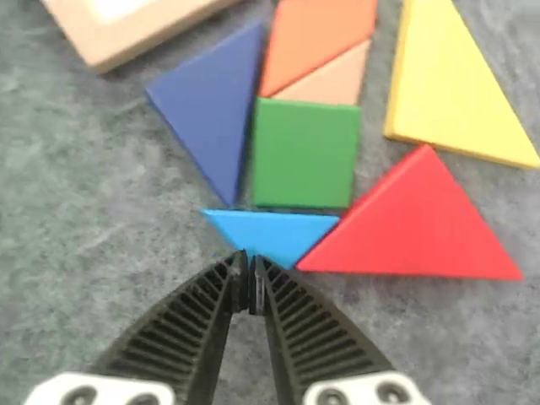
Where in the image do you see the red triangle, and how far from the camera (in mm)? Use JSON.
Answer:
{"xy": [413, 223], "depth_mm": 138}

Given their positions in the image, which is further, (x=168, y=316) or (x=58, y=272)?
(x=58, y=272)

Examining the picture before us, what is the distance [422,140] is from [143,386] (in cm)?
12.3

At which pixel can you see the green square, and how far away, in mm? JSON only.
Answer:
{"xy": [305, 152], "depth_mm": 131}

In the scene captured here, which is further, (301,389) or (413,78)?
(413,78)

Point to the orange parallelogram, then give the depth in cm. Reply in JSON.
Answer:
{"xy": [316, 35], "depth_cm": 13.5}

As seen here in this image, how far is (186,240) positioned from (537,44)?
0.554 feet

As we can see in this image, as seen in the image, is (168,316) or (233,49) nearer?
(168,316)

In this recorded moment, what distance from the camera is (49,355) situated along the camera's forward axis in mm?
121

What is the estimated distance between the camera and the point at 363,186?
146 millimetres

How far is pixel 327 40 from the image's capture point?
136 millimetres

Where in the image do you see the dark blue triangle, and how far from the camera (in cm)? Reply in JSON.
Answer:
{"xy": [212, 101], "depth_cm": 12.7}

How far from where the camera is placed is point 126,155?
12.8 centimetres

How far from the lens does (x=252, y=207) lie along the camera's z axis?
0.136 meters

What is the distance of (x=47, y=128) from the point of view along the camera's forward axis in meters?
0.123

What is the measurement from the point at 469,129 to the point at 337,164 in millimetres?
58

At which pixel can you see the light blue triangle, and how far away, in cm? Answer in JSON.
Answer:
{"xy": [270, 232], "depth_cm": 13.0}

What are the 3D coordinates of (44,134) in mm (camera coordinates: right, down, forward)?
(-71, -20, 123)

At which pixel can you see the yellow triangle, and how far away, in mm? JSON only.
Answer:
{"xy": [447, 84], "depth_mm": 148}

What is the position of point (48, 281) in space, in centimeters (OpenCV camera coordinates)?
(-6.9, 2.6, 12.1)

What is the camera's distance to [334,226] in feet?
0.444

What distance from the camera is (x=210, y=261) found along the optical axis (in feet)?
0.433
